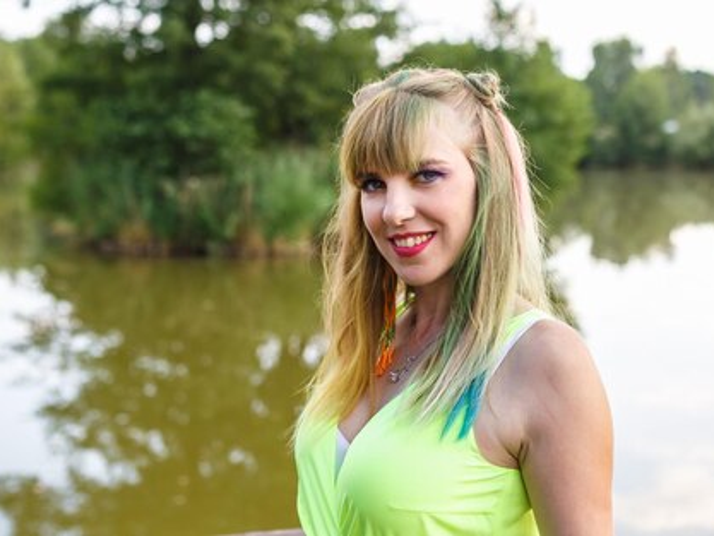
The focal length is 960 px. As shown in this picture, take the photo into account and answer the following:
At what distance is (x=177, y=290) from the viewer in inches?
424

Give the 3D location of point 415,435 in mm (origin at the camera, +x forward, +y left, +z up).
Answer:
(1260, -76, -219)

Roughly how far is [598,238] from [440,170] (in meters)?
15.5

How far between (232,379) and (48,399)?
132cm

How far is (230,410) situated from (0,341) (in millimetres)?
2957

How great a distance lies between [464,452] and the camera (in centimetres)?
122

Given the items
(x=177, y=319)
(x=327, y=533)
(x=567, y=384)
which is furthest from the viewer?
(x=177, y=319)

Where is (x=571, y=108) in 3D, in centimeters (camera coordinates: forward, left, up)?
(2004, -439, 327)

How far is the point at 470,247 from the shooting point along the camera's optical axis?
136cm

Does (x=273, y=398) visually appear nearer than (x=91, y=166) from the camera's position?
Yes

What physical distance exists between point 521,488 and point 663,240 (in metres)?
15.4

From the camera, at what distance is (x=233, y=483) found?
499 centimetres

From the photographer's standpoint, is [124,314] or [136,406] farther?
[124,314]

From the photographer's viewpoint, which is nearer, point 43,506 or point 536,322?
point 536,322

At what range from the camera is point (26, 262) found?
1318cm

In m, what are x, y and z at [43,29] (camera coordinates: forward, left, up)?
(15.07, 4.96, 3.77)

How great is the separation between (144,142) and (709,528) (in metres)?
10.6

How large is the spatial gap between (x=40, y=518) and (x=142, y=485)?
569mm

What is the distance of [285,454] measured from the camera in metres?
5.44

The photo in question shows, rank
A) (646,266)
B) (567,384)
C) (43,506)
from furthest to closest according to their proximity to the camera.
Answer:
(646,266)
(43,506)
(567,384)

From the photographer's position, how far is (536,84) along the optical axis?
18542mm

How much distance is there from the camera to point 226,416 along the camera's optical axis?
6.13 m

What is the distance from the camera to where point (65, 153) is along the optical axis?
50.5 ft
